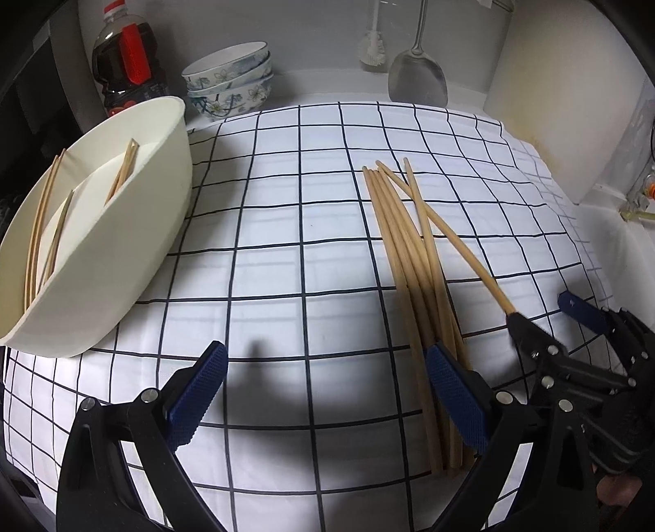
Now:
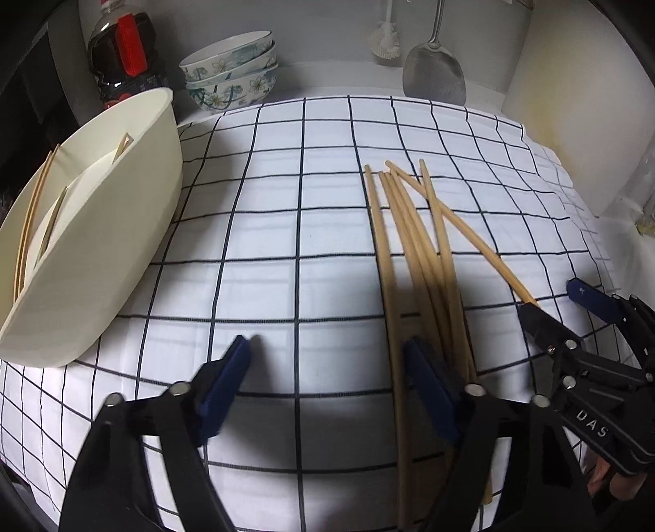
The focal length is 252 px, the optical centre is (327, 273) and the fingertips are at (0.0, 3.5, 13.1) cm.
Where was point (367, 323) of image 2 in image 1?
[364, 294]
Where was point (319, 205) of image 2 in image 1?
[318, 199]
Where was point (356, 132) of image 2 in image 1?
[347, 135]
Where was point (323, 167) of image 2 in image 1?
[319, 167]
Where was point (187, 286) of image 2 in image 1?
[204, 271]
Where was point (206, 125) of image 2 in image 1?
[209, 131]
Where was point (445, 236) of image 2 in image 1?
[427, 223]
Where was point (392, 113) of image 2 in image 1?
[379, 117]
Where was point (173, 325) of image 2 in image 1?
[192, 305]
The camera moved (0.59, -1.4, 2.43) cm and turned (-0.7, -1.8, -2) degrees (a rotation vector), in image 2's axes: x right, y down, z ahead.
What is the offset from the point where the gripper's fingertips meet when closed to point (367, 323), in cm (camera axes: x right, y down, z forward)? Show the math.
In image 1: (364, 294)
Lens distortion: small
Without the rotation = (364, 294) rotated by (0.7, 1.8, 2) degrees = (371, 292)
Parallax in y = 292 − 323 = -31 px
Pixels from centre = 292 − 273 = 19 px
Depth = (focal length × move down − pixels from centre × move ahead) ÷ parallax = (252 × (-1.4) − 19 × 2.43) ÷ (-31) = (-352.8 − 46.17) ÷ (-31) = -398.97 ÷ (-31) = 12.9 cm
Right of the camera = (x − centre x) × depth ÷ focal length = (367 − 327) × 12.9 ÷ 252 = 2.0 cm
Down from the camera = (y − centre y) × depth ÷ focal length = (323 − 273) × 12.9 ÷ 252 = 2.6 cm
Offset = (right, down, depth) − fingertips = (2.0, 2.6, 12.9) − (0.0, 3.5, 13.1) = (2.0, -0.9, -0.2) cm
Is that point where the fingertips would close? maybe
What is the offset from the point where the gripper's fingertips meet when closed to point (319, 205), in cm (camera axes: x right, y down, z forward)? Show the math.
In image 1: (318, 199)
Lens distortion: too large to triangulate
Depth ≈ 16.9 cm
Right of the camera = (x − centre x) × depth ÷ focal length = (319 − 327) × 16.9 ÷ 252 = -0.5 cm
Down from the camera = (y − centre y) × depth ÷ focal length = (205 − 273) × 16.9 ÷ 252 = -4.6 cm
Offset = (right, down, depth) − fingertips = (-0.5, -4.6, 16.9) − (0.0, 3.5, 13.1) = (-0.5, -8.1, 3.8) cm
Is that point where the fingertips would close? no
